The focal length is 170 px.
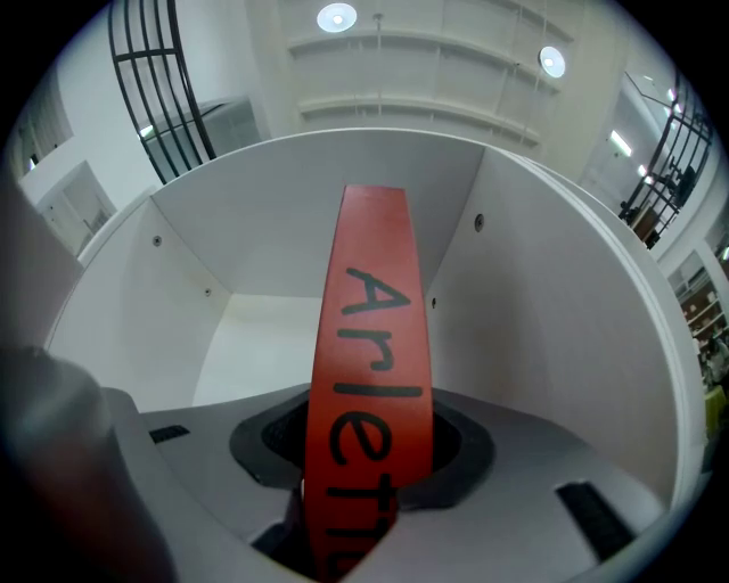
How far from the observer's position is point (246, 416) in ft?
0.17

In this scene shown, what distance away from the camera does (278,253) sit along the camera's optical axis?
0.22 m

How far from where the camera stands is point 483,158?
0.326 feet

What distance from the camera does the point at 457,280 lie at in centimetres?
16.4

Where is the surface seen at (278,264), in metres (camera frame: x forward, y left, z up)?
(0.236, 0.120, 0.046)

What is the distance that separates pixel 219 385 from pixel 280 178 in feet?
1.06

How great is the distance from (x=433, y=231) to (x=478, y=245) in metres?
0.06

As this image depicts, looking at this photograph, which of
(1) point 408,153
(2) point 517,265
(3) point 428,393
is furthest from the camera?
(1) point 408,153

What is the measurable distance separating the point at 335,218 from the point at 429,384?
166 mm

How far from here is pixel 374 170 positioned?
12.5cm

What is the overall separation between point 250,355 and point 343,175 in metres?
0.29

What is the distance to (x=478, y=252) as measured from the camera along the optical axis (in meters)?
0.12

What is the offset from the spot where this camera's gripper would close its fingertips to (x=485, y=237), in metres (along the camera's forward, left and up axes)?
(0.008, -0.104, 0.099)

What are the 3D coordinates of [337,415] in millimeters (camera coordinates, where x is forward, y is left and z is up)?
(57, 9, -44)

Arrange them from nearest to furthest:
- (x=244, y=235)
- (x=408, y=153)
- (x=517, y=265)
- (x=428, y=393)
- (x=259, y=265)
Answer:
(x=428, y=393), (x=517, y=265), (x=408, y=153), (x=244, y=235), (x=259, y=265)

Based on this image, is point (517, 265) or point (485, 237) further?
point (485, 237)

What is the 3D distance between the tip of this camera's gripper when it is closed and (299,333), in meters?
0.19

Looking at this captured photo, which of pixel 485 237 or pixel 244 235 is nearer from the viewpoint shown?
pixel 485 237

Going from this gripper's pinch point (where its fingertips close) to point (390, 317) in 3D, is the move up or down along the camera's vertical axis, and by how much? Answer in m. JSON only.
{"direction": "up", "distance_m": 0.044}

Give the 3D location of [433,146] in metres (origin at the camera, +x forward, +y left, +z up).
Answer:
(0.103, -0.056, 0.116)

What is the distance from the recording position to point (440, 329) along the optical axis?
205 millimetres

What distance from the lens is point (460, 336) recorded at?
0.504 feet

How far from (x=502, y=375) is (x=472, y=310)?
6.2cm

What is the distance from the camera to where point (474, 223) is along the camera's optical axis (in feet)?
0.42

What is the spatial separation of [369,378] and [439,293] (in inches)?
7.27

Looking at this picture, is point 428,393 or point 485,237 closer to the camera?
point 428,393

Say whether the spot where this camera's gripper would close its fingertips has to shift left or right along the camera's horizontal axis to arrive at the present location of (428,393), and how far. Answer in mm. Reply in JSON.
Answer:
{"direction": "right", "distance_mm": 34}
